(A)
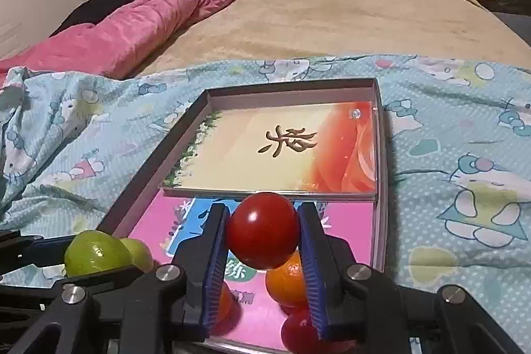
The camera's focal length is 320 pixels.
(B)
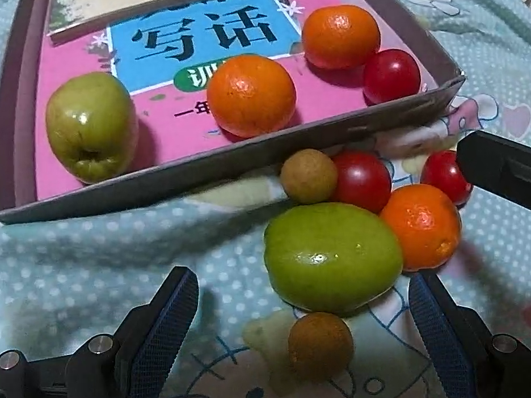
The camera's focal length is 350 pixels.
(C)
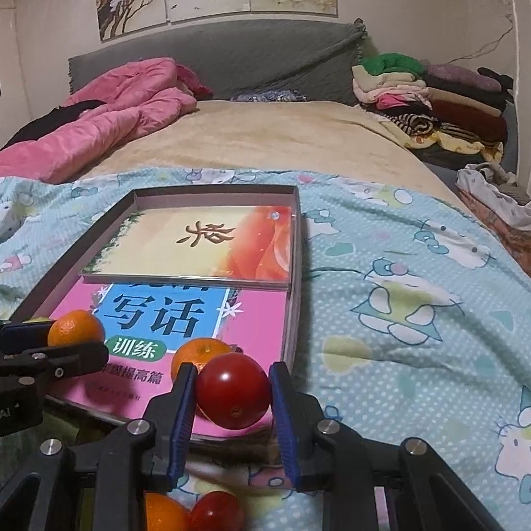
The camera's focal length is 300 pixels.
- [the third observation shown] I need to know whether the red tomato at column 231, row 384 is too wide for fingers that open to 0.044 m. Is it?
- Nope.
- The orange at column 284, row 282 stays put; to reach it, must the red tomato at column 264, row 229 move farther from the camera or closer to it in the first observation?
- Farther.
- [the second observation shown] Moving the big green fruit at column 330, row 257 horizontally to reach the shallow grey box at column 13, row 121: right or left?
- Left.
